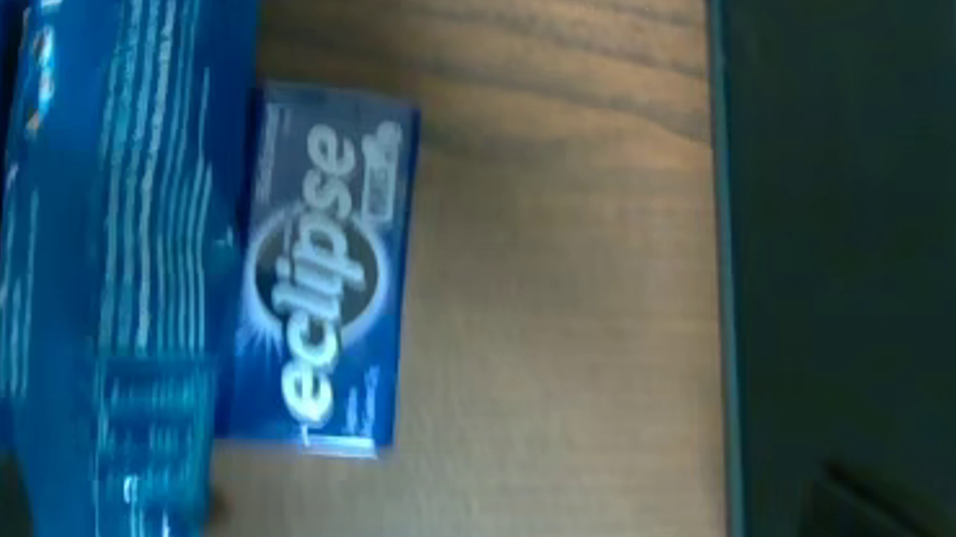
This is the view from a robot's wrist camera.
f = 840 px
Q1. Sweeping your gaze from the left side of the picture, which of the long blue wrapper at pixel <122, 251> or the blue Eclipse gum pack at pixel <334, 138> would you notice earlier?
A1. the long blue wrapper

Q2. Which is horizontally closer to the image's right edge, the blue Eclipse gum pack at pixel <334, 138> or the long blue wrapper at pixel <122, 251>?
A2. the blue Eclipse gum pack

